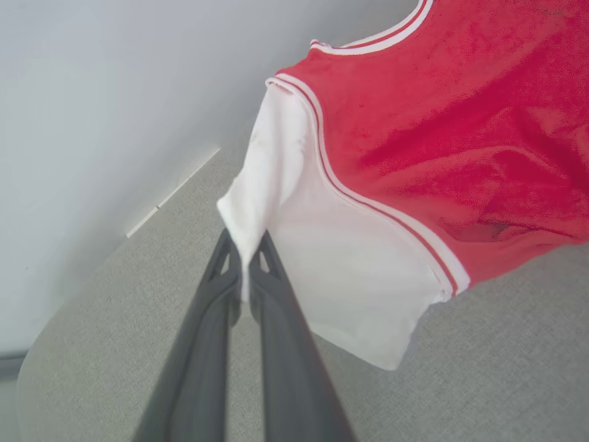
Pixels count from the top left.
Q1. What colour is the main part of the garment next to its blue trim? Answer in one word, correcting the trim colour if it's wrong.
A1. White

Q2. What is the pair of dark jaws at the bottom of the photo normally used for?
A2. They are used for gripping and picking things up.

Q3. Which lies at the greater depth: the surface at (412, 89) or the pale wall @ (22, 123)?
A3. The pale wall @ (22, 123)

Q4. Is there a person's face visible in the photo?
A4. No, there is no face in view.

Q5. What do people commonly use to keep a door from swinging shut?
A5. A doorstop

